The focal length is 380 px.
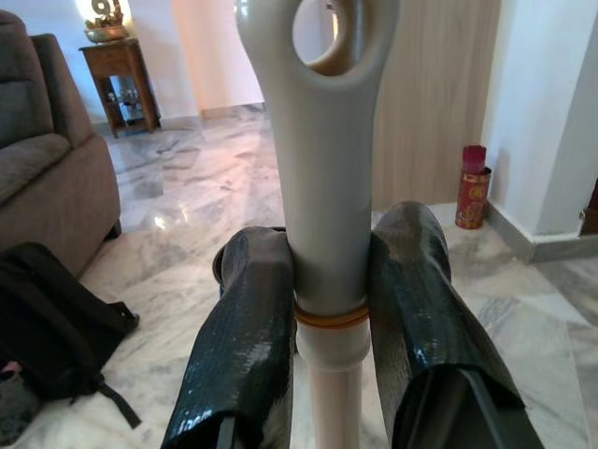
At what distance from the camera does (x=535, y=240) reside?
3.952ft

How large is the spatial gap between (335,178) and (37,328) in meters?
1.106

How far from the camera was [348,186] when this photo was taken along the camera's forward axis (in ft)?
0.252

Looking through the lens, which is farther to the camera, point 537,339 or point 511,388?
point 537,339

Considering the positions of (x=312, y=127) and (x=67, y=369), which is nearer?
(x=312, y=127)

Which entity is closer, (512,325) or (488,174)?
(512,325)

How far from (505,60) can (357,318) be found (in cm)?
144.9

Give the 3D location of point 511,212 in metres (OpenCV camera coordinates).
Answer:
(0.724, -0.031, 1.309)

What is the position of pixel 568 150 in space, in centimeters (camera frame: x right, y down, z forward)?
(73.9, -19.8, 105.2)

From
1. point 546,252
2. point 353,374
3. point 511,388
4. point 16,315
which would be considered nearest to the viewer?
point 511,388

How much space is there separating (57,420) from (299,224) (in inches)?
46.08

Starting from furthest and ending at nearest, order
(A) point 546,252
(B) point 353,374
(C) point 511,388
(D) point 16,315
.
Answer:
(A) point 546,252
(D) point 16,315
(B) point 353,374
(C) point 511,388

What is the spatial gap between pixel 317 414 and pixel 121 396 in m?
1.054

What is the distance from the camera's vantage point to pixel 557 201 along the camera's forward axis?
1.141m

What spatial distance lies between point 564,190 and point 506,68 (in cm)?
44.6

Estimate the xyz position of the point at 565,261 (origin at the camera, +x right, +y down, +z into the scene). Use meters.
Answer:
(0.861, 0.129, 1.237)

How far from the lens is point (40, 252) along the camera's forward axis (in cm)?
102.4

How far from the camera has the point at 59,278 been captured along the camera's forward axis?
3.369 feet

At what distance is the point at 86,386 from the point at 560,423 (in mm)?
1140

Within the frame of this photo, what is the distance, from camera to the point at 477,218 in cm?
141.6

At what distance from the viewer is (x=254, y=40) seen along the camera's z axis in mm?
63

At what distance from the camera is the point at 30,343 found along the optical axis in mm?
917

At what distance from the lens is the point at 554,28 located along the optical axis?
1027 millimetres
